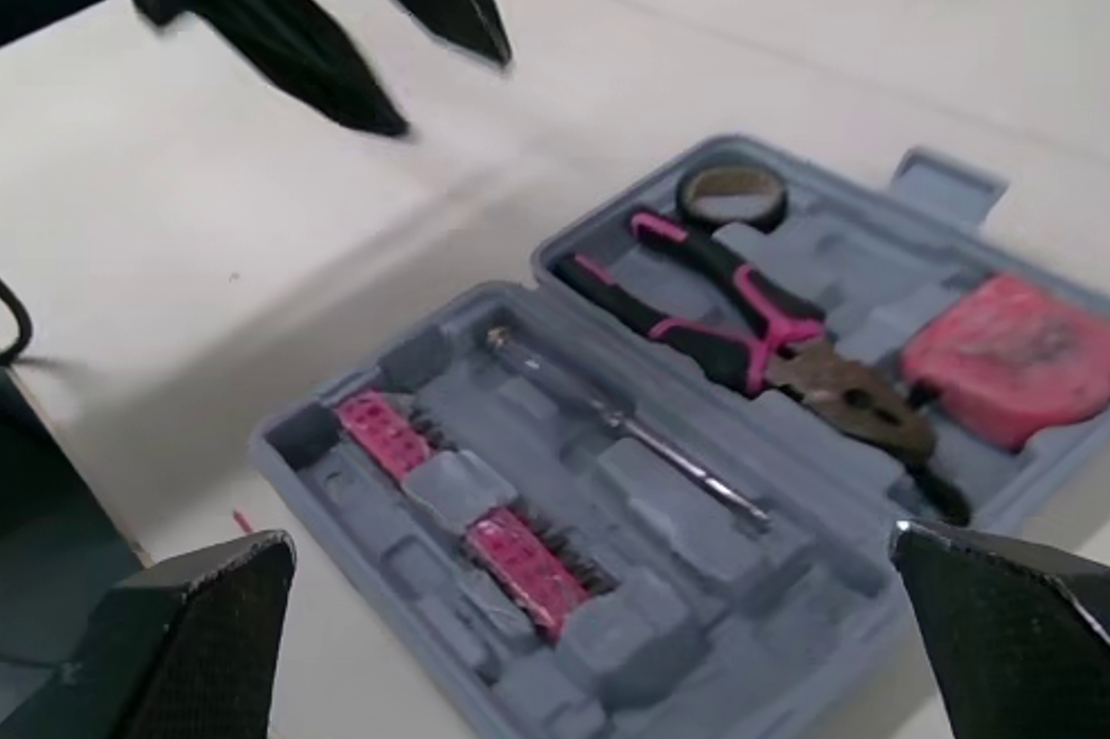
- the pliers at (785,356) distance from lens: 30.3 centimeters.
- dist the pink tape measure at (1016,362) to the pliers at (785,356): 7.1 centimeters.
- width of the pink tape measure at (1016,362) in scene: 5.7 centimeters.
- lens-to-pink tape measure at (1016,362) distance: 27.1 centimeters.
